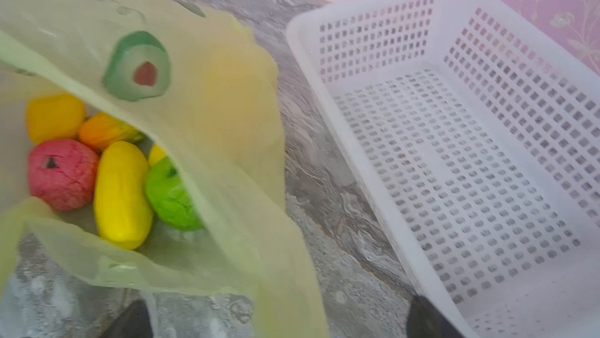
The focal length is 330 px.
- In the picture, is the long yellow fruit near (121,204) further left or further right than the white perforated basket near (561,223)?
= left
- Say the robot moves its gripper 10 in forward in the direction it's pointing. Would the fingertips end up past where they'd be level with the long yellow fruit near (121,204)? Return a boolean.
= True
